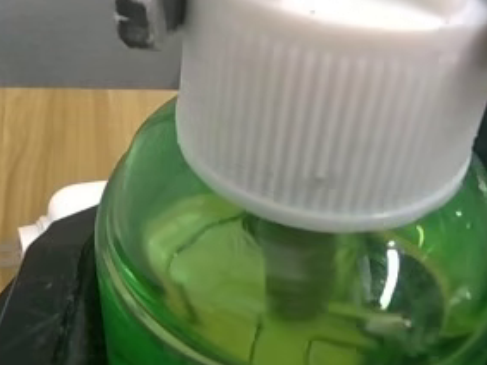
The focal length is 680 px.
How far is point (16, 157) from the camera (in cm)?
47.9
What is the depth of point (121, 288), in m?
0.064
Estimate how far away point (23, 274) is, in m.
0.069
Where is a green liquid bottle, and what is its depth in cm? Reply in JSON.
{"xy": [293, 364], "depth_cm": 5.9}
